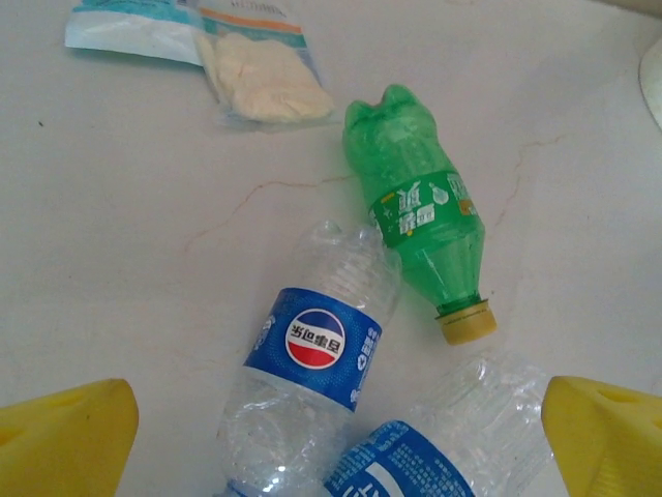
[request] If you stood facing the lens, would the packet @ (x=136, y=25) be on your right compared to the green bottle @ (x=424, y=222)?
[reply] Yes.
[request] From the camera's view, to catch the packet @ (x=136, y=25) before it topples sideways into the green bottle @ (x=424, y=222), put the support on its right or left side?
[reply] Right.
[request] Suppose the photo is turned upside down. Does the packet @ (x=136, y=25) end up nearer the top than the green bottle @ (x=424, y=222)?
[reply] No.
